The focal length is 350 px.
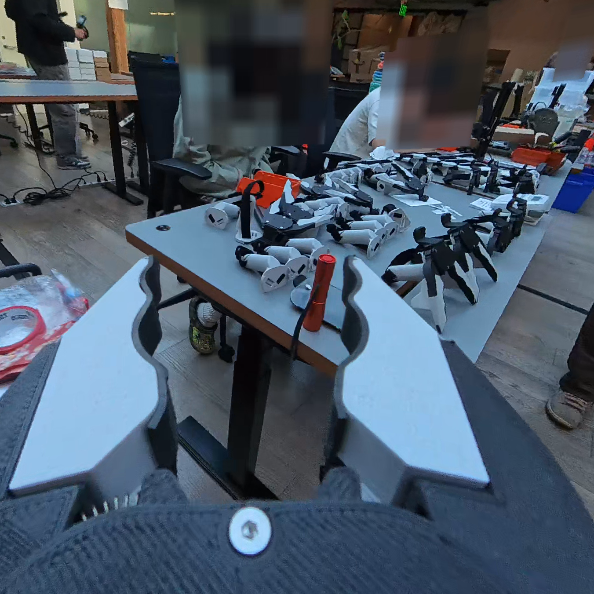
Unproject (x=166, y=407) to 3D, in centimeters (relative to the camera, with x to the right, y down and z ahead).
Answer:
(-2.8, 2.3, 7.2)

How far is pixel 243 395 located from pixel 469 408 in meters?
0.828

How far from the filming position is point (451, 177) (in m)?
1.467

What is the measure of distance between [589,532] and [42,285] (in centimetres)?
72.0

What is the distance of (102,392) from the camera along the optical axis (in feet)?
0.237

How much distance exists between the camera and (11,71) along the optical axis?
2.913 metres

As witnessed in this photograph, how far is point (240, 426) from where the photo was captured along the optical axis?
3.046 feet

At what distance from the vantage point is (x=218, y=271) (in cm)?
70.3

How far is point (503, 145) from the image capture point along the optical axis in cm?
222.5

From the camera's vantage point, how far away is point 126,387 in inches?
2.90

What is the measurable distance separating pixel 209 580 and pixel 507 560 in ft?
0.138

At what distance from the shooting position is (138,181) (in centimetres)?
312.5

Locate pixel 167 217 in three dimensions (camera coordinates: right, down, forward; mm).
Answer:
(-340, -210, 877)

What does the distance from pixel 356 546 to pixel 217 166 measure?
1352 millimetres

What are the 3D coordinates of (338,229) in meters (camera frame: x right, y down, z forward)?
(0.096, -0.174, 0.897)

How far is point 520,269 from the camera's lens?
93.1cm

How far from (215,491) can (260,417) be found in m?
0.375

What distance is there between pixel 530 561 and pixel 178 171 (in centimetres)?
125.1
